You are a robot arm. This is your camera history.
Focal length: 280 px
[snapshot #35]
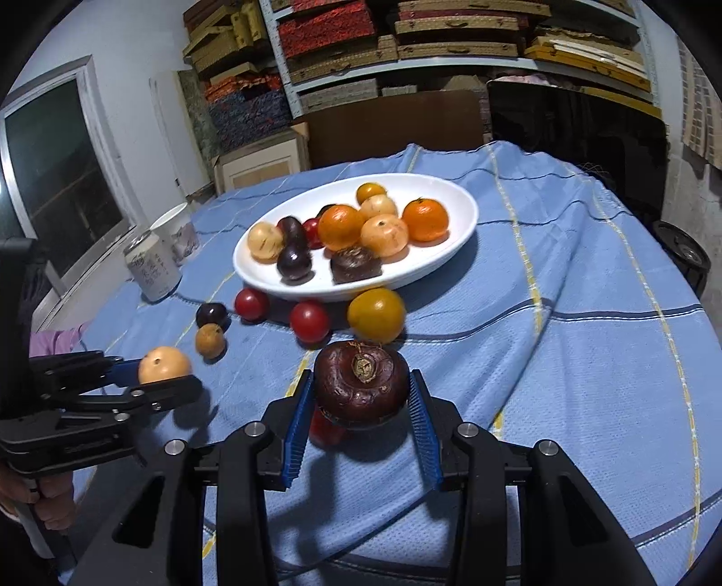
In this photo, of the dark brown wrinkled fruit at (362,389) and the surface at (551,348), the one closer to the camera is the dark brown wrinkled fruit at (362,389).
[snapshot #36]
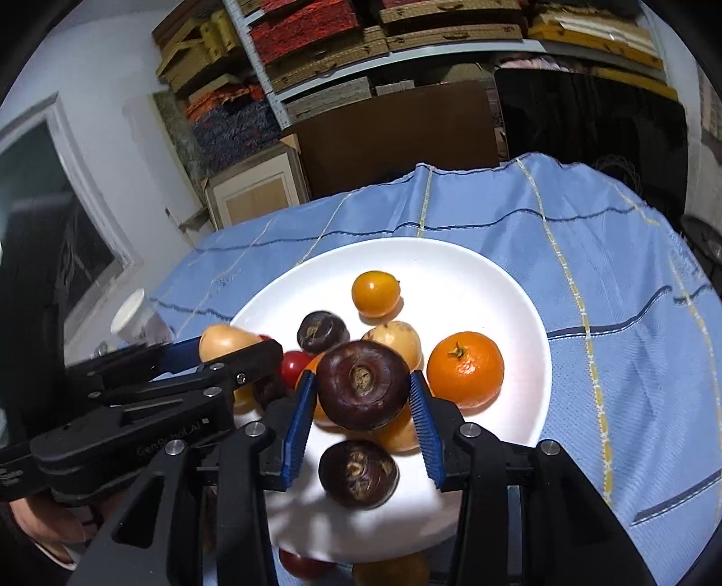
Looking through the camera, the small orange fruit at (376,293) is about 20.8 centimeters away.
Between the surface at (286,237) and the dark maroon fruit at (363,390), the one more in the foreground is the dark maroon fruit at (363,390).
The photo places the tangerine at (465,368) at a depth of 13.4 centimeters.
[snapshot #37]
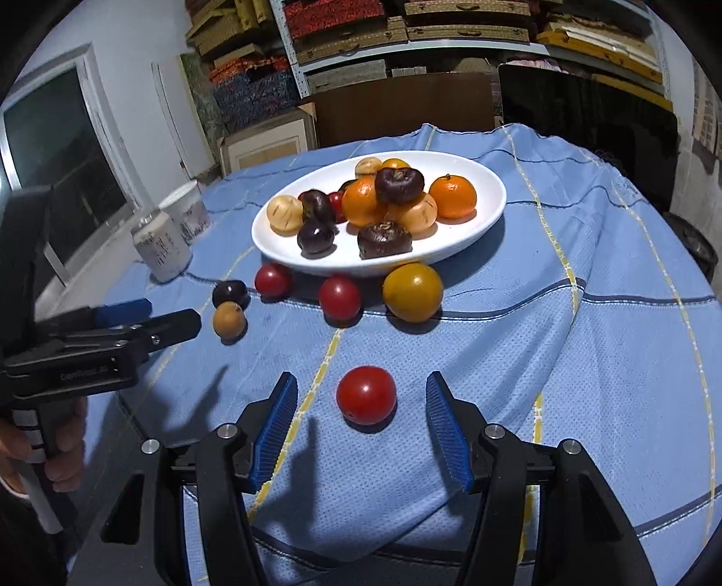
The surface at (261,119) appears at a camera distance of 123.5 centimeters.
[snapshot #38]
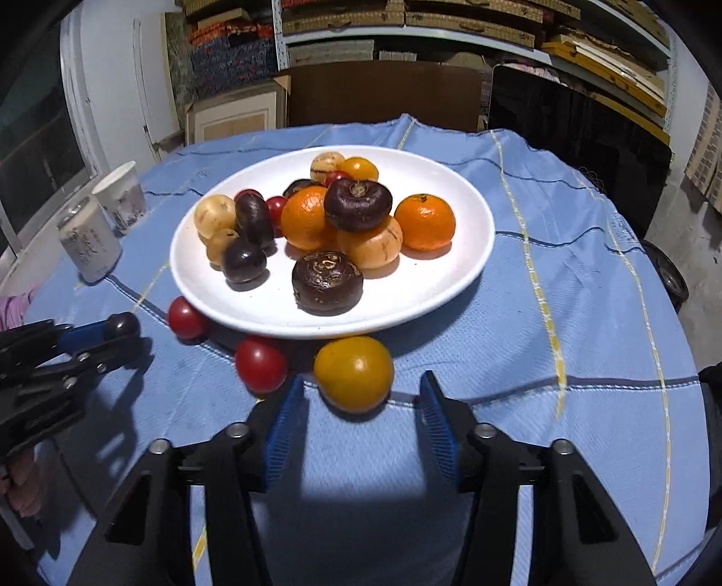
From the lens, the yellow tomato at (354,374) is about 11.6 centimeters away.
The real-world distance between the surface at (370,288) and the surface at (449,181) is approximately 14.3 centimeters.
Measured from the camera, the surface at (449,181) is 23.4 centimeters away.
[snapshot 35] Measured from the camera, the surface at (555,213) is 25.9 centimeters away.
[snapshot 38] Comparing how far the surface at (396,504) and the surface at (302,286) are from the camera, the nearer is the surface at (396,504).
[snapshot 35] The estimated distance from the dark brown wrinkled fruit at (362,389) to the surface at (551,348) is 13.1 centimeters.
